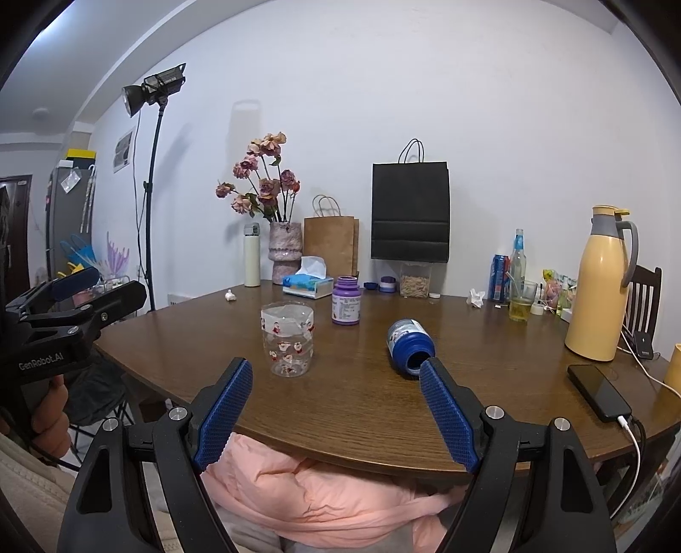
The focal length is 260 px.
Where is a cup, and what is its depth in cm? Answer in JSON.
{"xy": [287, 323], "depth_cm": 31.6}
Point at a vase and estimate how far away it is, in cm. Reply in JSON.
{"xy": [284, 235], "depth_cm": 91.9}
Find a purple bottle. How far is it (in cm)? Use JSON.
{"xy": [346, 298], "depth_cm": 53.7}
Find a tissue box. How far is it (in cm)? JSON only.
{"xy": [313, 289], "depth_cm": 76.0}
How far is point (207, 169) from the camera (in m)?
1.117
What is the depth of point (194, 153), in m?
1.129
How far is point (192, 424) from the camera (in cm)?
6.6
